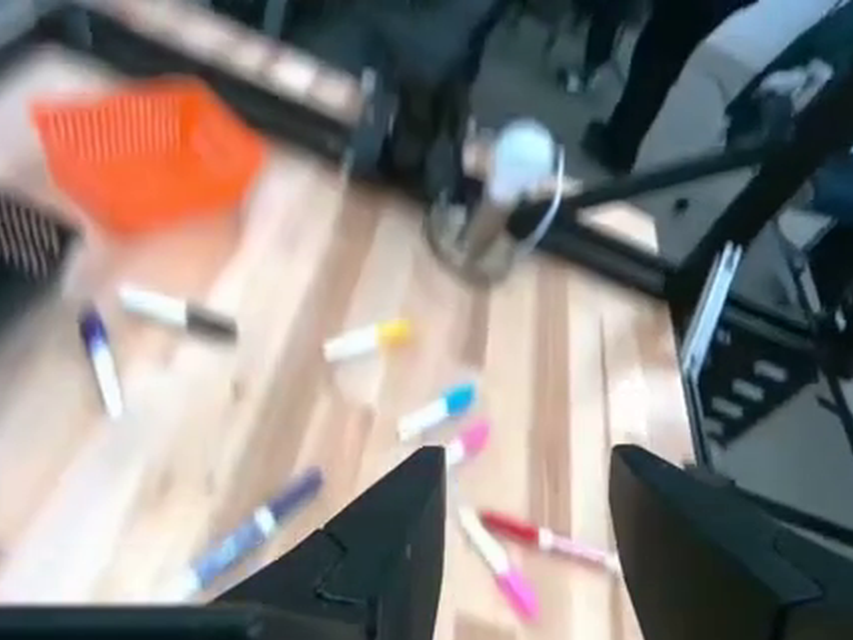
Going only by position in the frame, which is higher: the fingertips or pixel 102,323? pixel 102,323
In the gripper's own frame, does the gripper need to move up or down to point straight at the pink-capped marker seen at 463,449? down
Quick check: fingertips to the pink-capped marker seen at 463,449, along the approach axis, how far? 36.6 cm
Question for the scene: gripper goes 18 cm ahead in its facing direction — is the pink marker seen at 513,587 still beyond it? yes
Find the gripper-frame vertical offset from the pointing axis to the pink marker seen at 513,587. down by 25.0 cm
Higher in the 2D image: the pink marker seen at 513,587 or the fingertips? the fingertips
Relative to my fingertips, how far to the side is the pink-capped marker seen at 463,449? left by 2.0 cm
